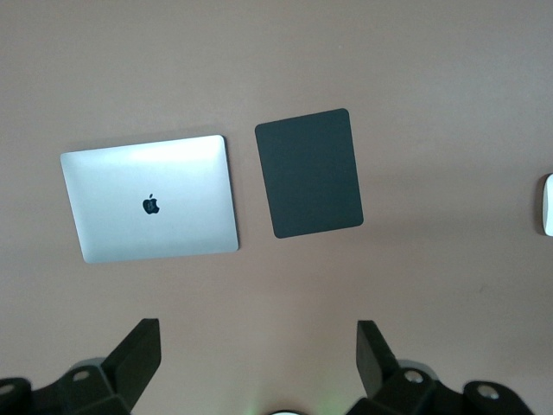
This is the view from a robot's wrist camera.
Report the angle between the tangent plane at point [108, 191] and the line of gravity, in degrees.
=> 89°
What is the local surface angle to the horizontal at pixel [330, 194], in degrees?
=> 1°
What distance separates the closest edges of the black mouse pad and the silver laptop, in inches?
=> 2 in
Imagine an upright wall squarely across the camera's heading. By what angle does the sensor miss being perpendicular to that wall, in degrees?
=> 11°
